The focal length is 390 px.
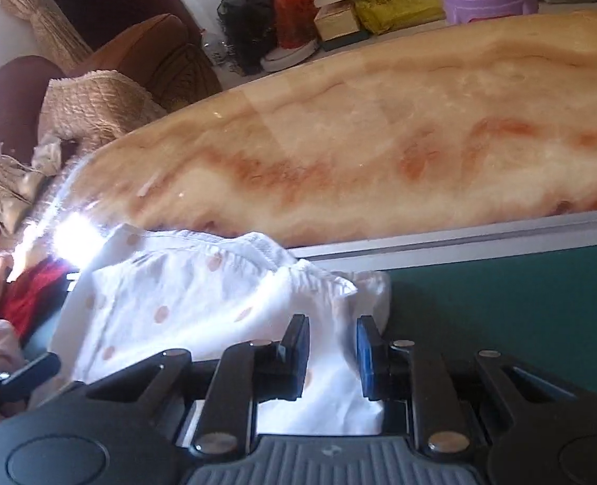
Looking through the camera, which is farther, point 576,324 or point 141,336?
point 141,336

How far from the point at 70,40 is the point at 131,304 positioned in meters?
2.540

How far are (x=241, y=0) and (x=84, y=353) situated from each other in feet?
6.046

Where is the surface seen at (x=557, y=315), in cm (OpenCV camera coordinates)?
(10.8, 3.1, 13.7)

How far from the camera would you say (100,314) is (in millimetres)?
280

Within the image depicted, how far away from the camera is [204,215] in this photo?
1.071 feet

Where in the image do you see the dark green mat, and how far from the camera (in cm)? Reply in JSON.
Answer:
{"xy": [594, 314], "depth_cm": 12.7}

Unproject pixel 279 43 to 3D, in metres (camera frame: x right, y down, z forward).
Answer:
(-0.102, -0.924, 1.668)

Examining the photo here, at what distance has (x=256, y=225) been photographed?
0.285 meters

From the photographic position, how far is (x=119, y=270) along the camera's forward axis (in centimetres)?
29.8

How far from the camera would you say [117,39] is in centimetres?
119.5

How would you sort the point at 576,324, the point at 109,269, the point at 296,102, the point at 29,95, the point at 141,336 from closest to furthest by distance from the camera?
the point at 576,324
the point at 141,336
the point at 109,269
the point at 296,102
the point at 29,95

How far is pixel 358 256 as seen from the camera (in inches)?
8.12

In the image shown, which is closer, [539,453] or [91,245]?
[539,453]

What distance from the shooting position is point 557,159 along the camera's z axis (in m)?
0.195

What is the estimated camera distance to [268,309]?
172 millimetres

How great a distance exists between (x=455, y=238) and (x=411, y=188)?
6.3 centimetres

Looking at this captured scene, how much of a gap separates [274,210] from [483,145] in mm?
153
